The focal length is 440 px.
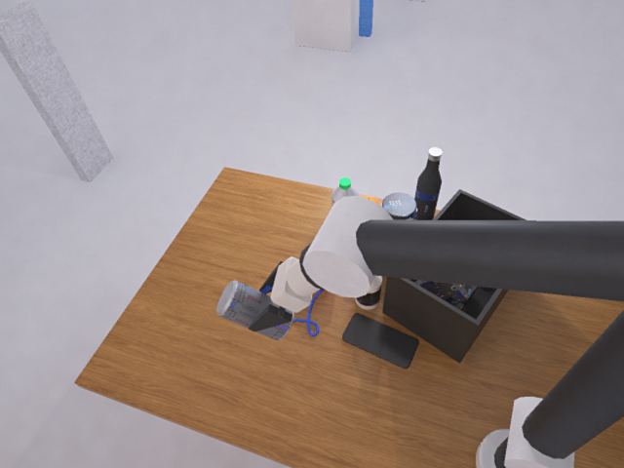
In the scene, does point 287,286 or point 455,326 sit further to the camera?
point 455,326

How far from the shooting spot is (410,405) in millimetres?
892

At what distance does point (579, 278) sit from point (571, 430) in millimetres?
282

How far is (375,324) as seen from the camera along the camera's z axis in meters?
1.005

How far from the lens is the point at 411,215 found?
1.029m

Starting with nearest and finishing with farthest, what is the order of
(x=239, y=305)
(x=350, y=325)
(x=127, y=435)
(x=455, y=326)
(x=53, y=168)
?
(x=239, y=305) → (x=455, y=326) → (x=350, y=325) → (x=127, y=435) → (x=53, y=168)

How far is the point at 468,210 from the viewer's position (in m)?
1.051

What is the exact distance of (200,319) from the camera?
3.443ft

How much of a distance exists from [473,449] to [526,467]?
0.642 ft

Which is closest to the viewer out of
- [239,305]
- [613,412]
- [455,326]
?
[613,412]

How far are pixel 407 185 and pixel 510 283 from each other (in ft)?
6.024

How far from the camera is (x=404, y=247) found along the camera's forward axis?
48.2 centimetres

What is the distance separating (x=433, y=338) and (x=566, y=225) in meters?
0.608

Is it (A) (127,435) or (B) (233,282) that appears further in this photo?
(A) (127,435)

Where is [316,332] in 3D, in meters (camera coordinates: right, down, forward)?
(0.010, 0.226, 1.001)

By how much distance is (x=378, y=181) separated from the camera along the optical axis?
88.07 inches

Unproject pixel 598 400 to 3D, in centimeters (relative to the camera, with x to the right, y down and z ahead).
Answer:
(31.0, 18.0, 47.6)

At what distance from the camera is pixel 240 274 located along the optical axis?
1.127 metres

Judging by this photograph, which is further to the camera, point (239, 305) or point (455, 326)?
point (455, 326)

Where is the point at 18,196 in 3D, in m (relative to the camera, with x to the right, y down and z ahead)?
(-1.558, -0.199, 2.328)

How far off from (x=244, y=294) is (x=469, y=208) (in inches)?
23.71

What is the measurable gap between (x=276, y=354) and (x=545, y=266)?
27.57 inches

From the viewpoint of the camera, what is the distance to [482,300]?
1033mm
